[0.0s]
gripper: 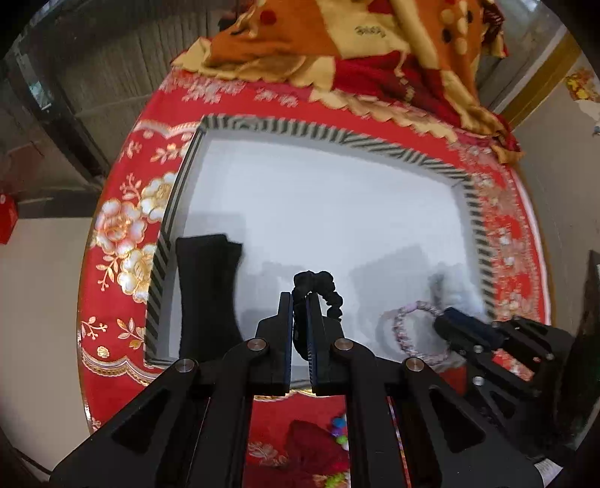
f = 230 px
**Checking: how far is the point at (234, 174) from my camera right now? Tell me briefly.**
Around 8.5 inches.

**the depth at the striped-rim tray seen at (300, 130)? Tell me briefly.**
8.4 inches, roughly.

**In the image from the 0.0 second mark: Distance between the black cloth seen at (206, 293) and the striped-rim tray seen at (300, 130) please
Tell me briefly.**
6.9 inches or so.

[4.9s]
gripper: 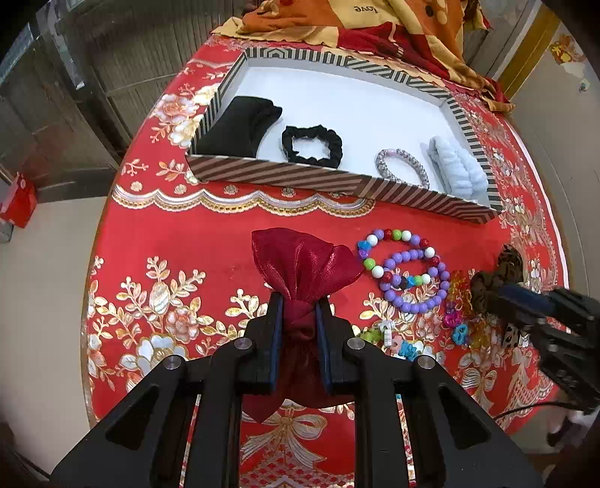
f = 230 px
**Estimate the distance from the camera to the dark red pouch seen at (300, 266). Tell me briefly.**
4.5 inches, roughly.

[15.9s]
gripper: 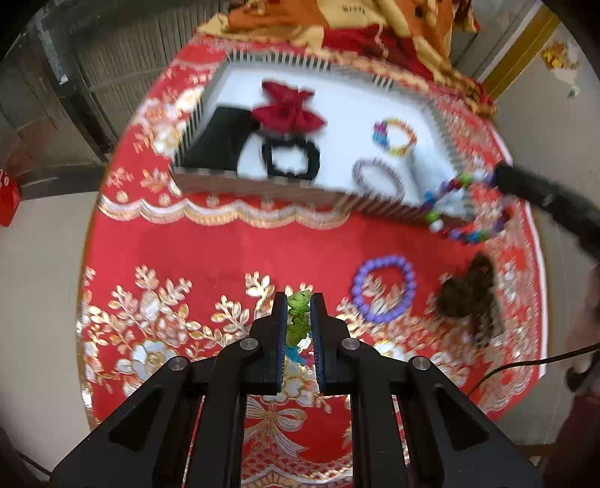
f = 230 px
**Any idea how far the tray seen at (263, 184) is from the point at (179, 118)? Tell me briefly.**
Around 6.4 inches, point to point.

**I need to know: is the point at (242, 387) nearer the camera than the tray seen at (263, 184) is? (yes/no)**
Yes

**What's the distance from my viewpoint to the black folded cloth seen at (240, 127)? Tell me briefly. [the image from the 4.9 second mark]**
About 7.0 inches from the camera.

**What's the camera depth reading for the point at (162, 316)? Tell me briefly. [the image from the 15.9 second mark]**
Estimated at 6.6 inches.

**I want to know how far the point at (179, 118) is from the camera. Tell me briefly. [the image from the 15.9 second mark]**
About 8.9 inches from the camera.

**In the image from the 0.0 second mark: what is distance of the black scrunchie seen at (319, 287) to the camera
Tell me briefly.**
Maybe 5.5 inches.

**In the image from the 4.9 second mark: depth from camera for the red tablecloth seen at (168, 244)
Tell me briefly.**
Approximately 6.9 inches.

